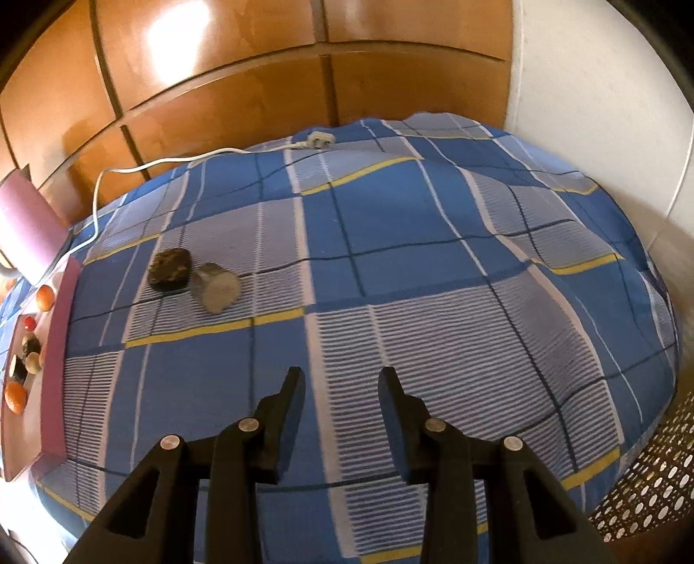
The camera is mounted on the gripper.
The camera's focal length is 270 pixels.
Compared with the surface at (453, 249), is the surface at (302, 385) closer to the camera? Format: JSON
Answer: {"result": true}
am i right that the surface at (212, 208) is further from camera than the surface at (478, 202)
Format: JSON
Answer: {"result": true}
what's the real distance the surface at (544, 191) to the surface at (349, 80)
I need it in meters. Format: JSON
Answer: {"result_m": 0.357}
is the surface at (544, 191) further away than 0.6 meters from cam
Format: JSON
Answer: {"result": false}
How far does the camera sit from the surface at (349, 80)? I need it in meters. Format: JSON
Answer: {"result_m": 0.342}
I'd like the distance from the camera to the surface at (314, 170). I need it in meters. Format: JSON
Answer: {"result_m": 0.270}
What is the true 3D distance from the surface at (212, 208) to the surface at (314, 170)? I need it in meters. Format: JSON
Answer: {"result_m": 0.127}
